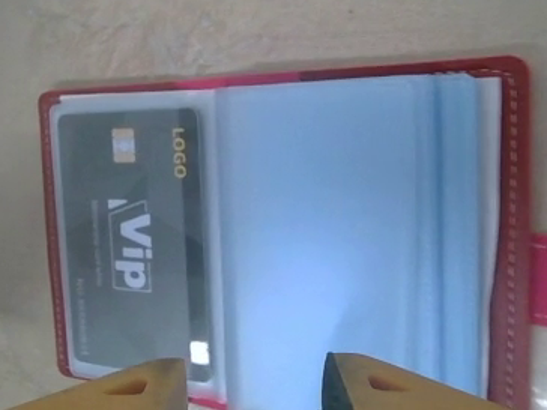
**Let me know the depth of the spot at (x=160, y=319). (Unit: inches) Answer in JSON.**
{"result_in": 7.5}

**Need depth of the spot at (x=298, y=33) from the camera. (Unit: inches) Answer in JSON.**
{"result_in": 6.4}

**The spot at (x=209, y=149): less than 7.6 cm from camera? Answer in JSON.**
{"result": false}

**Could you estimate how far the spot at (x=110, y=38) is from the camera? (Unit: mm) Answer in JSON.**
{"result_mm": 196}

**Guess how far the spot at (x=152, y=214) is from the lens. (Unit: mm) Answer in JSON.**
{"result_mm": 186}

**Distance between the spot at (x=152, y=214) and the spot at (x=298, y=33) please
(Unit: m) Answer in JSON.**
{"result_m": 0.072}

